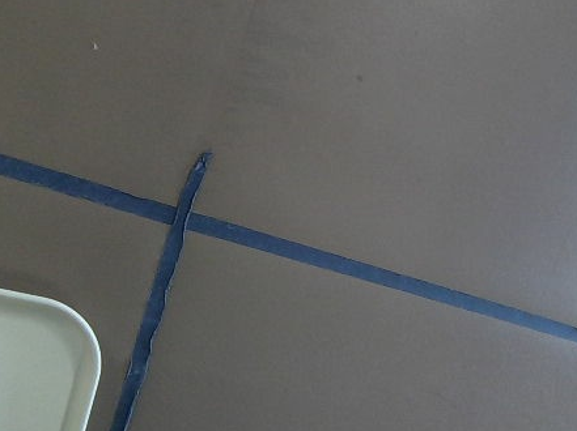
- Give the depth of pixel (406,146) relative to the camera. In millimeters, please.
- 375 millimetres
- i need the depth for pixel (499,280)
In millimeters, please.
- 399 millimetres
- Pixel (158,82) or pixel (526,203), farther from camera?
- pixel (526,203)
